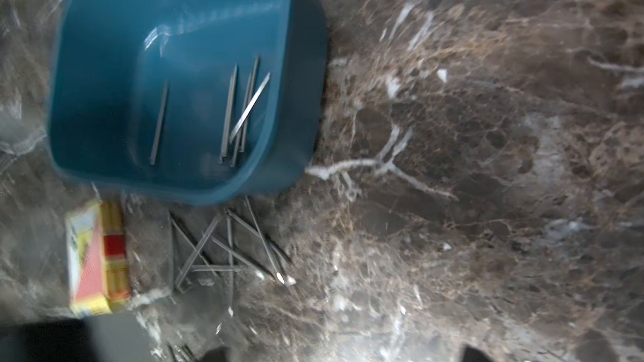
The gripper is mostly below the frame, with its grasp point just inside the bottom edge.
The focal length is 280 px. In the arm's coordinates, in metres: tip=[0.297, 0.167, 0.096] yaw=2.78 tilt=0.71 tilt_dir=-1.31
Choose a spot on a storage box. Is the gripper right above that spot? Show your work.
Storage box: pixel (290, 152)
Where the gripper would land: (403, 303)
Gap right in the picture: about -0.057 m
Gap up in the picture: about 0.084 m
Picture right, in the arm's axes = (cos(yaw), sin(yaw)) = (cos(2.78), sin(2.78)) = (-0.935, 0.354)
Picture up, in the arm's axes = (-sin(yaw), cos(yaw)) = (-0.354, -0.935)
Move = gap right * picture right + gap up * picture up = -0.057 * (-0.935, 0.354) + 0.084 * (-0.354, -0.935) = (0.024, -0.099) m
New position = tip + move = (0.297, 0.167) + (0.024, -0.099) = (0.321, 0.068) m
Length of the move = sqrt(0.024^2 + (-0.099)^2) = 0.102 m
Lined up (within 0.02 m)? 0.102 >= 0.02, so no
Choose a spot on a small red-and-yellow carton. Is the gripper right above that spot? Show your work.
Small red-and-yellow carton: pixel (92, 255)
Where the gripper would land: (403, 303)
Gap right in the picture: about -0.307 m
Gap up in the picture: about 0.014 m
Picture right, in the arm's axes = (cos(yaw), sin(yaw)) = (cos(2.78), sin(2.78)) = (-0.935, 0.354)
Picture up, in the arm's axes = (-sin(yaw), cos(yaw)) = (-0.354, -0.935)
Move = gap right * picture right + gap up * picture up = -0.307 * (-0.935, 0.354) + 0.014 * (-0.354, -0.935) = (0.282, -0.122) m
New position = tip + move = (0.297, 0.167) + (0.282, -0.122) = (0.579, 0.045) m
Length of the move = sqrt(0.282^2 + (-0.122)^2) = 0.307 m
Lined up (within 0.02 m)? 0.307 >= 0.02, so no
